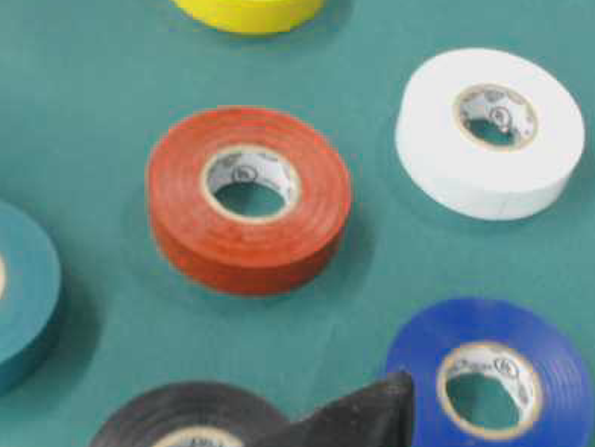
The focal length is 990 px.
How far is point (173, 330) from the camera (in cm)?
34.9
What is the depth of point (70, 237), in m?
0.360
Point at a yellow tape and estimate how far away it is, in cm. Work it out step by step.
Pixel: (231, 6)
Edge pixels: (181, 9), (319, 9)
Size in pixels = 319 − 181 = 138 px
Actual size ≈ 6.0 cm
Distance = focal length × actual size / size in pixels = 990 × 6.0 / 138 = 43.0 cm
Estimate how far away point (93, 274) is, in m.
0.354
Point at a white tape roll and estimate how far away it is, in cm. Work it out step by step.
Pixel: (510, 177)
Edge pixels: (406, 93), (569, 174)
Size in pixels = √((569 − 406)² + (174 − 93)²) = 182 px
Actual size ≈ 7.4 cm
Distance = focal length × actual size / size in pixels = 990 × 7.4 / 182 = 40.3 cm
